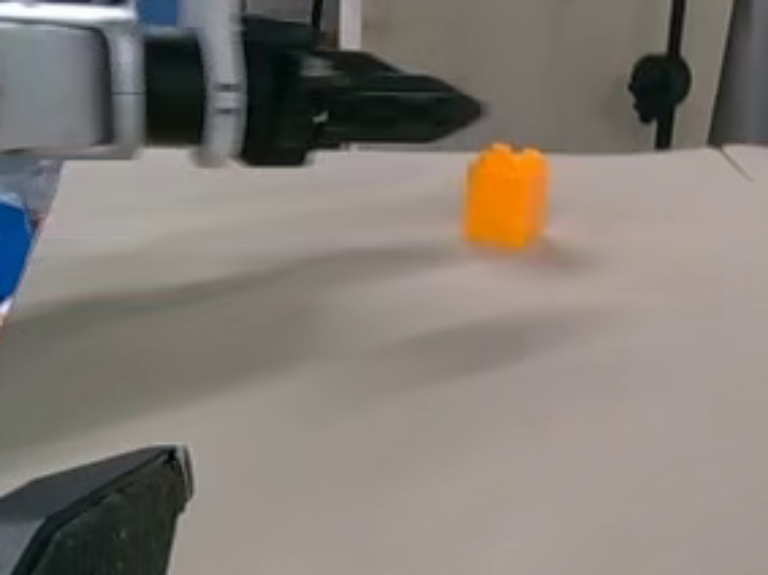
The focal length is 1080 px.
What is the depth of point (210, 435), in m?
0.35
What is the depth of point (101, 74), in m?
0.40
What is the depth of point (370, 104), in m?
0.45
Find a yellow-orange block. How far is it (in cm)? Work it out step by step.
Position in the image: (508, 180)
Endpoints: (506, 147), (506, 248)
Apparent span = 248 - 147 = 101 px
Real span ≈ 4.9 cm
Distance = focal length × real span / apparent span = 1080 × 4.9 / 101 = 52.4 cm
